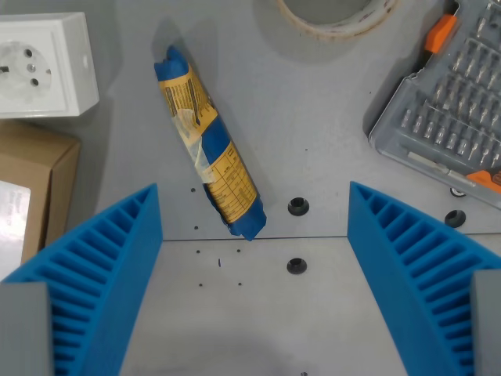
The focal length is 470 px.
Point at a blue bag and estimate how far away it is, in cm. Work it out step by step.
Pixel: (207, 142)
Edge pixels: (165, 59), (254, 237)
Span in pixels = √((254 − 165)² + (237 − 59)²) = 199 px
Actual span ≈ 14.9 cm
Depth = focal length × actual span ÷ span in pixels = 470 × 14.9 ÷ 199 = 35.2 cm
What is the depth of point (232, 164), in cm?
35.9
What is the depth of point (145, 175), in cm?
38.6
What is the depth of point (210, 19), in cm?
33.5
